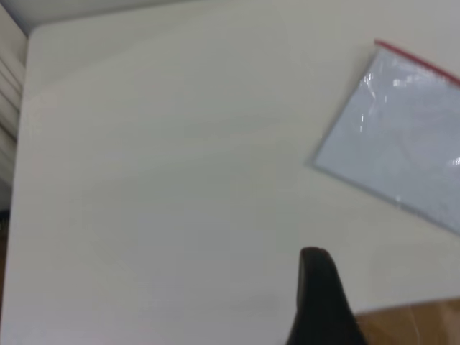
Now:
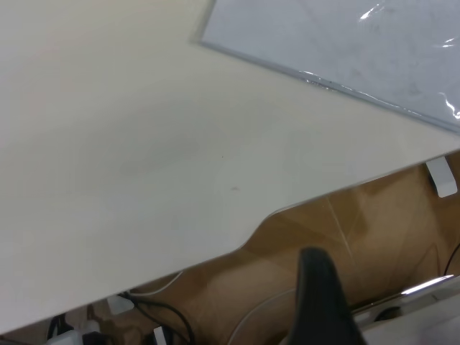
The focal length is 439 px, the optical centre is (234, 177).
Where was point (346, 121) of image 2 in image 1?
[431, 246]
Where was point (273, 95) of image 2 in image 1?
[369, 215]
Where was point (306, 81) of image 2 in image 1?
[399, 207]
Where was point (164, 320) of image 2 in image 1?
out of view
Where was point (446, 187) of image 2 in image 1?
out of view
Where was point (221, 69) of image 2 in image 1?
[327, 188]
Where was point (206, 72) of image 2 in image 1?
[315, 188]
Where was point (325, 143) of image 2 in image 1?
[411, 262]
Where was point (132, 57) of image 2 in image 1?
[259, 170]
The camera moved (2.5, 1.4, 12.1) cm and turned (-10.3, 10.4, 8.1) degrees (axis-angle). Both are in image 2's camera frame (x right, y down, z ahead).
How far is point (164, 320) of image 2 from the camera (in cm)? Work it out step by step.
In image 1: out of view, so can't triangulate
Estimated depth ≈ 129.1 cm
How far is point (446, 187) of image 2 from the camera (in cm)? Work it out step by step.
In image 1: out of view, so can't triangulate
Estimated depth ≈ 140.6 cm
